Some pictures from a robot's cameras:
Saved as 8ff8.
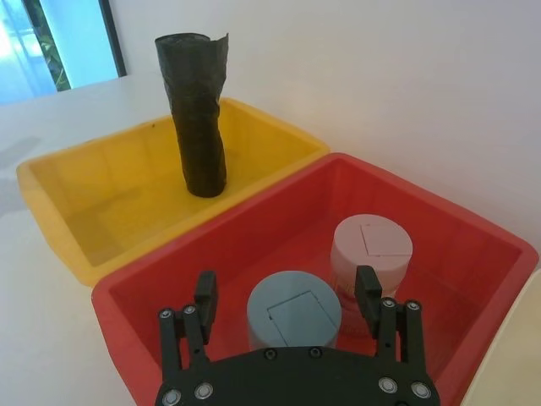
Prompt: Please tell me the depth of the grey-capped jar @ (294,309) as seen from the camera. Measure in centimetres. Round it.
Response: around 17 cm

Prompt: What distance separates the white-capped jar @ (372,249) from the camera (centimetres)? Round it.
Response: around 20 cm

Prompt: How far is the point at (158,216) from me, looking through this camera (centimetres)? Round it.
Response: around 35 cm

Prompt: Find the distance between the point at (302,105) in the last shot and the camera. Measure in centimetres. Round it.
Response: around 41 cm

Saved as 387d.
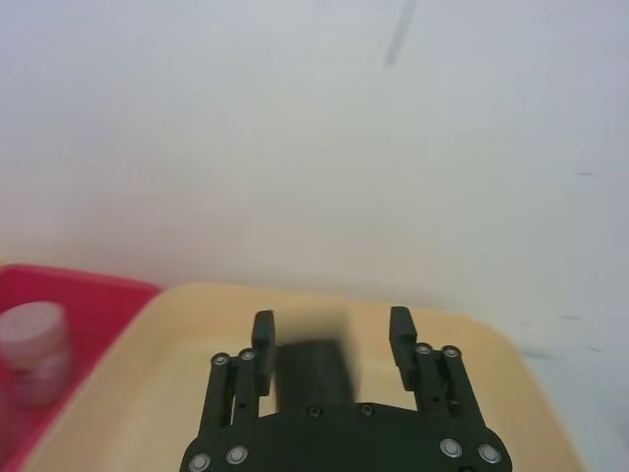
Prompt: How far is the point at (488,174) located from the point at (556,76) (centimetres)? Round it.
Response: around 10 cm

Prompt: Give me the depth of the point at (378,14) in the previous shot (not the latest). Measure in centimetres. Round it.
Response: around 30 cm

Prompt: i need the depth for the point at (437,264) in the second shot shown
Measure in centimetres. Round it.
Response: around 43 cm

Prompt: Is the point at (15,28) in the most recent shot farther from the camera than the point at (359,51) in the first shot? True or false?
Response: true

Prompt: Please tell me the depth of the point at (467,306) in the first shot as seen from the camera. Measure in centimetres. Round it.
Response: around 26 cm

